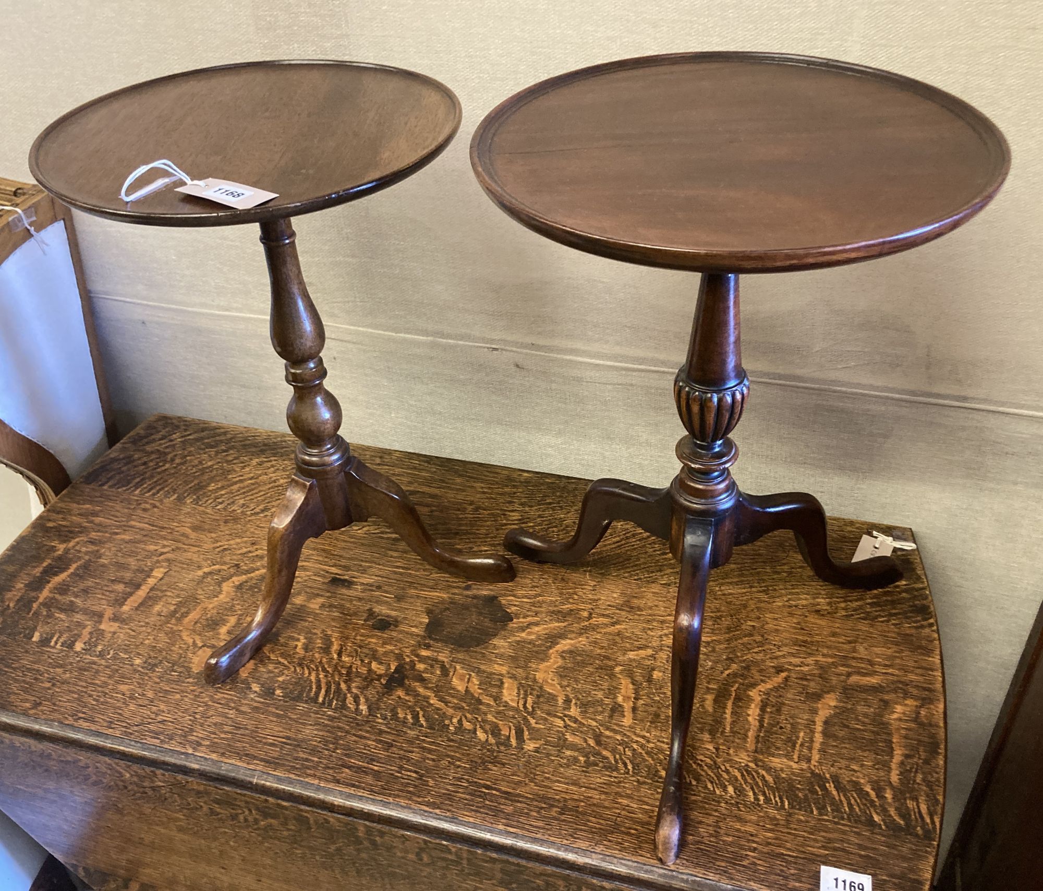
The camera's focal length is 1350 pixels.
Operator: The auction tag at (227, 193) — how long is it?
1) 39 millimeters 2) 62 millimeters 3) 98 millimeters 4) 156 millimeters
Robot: 2
